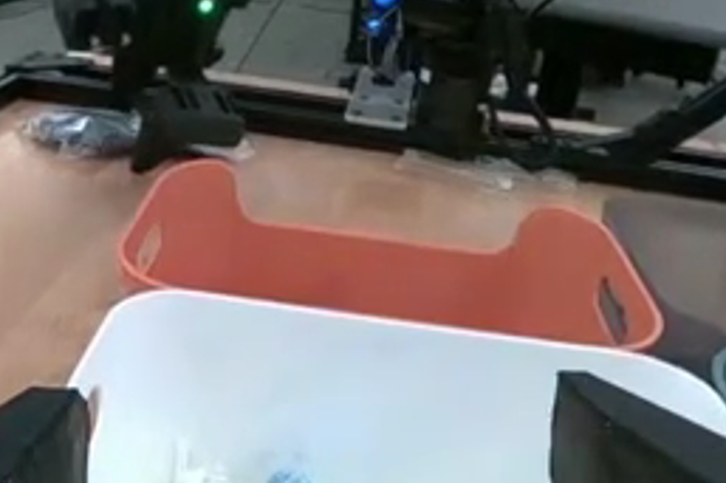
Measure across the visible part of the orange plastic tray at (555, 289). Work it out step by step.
Actual span ≈ 21.1 cm
Opposite edges: (134, 220), (642, 282)
Span in pixels = sqrt((642 - 134)^2 + (282 - 220)^2) = 512 px
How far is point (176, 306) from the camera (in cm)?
31.6
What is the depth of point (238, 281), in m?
0.465
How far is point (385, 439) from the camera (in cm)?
32.7
